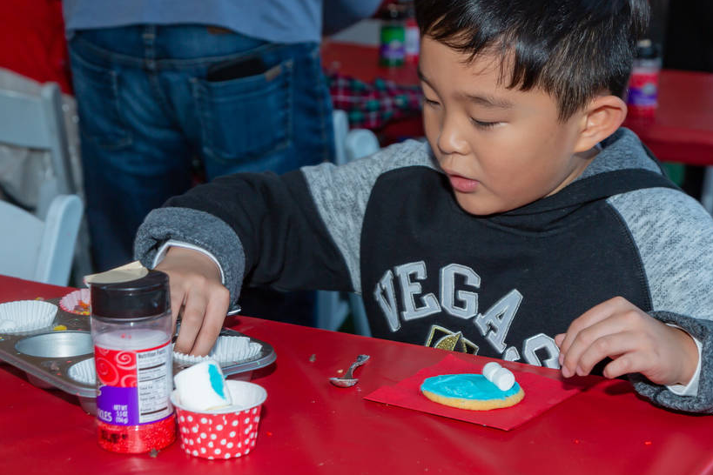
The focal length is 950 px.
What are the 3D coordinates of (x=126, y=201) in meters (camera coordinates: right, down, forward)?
(-0.50, -0.08, 2.07)

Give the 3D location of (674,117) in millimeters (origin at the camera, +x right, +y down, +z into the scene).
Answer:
(843, -318, 2485)

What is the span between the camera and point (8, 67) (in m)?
2.76

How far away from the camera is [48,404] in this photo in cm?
94

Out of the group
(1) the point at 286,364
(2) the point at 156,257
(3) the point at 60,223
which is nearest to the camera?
(1) the point at 286,364

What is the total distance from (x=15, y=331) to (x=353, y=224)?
1.90 ft

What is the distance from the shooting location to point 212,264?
48.8 inches

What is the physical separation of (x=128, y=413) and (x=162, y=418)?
0.03 m

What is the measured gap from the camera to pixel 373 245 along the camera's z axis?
1448mm

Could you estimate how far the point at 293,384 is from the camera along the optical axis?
989 millimetres

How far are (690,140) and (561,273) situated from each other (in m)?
1.18

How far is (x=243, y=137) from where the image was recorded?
192 centimetres

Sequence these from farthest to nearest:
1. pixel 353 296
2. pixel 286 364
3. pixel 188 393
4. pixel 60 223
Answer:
pixel 353 296
pixel 60 223
pixel 286 364
pixel 188 393

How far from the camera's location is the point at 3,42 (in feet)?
8.97

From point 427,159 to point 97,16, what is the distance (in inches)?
33.1

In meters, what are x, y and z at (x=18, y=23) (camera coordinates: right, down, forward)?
(-0.95, -0.60, 2.71)

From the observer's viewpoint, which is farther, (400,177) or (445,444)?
(400,177)

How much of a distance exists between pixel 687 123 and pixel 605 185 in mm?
1295

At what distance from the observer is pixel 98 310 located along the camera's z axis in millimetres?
801

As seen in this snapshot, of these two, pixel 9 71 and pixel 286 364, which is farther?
pixel 9 71

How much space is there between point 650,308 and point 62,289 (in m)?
0.77

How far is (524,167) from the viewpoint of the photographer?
1.19 metres

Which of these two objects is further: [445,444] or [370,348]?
[370,348]
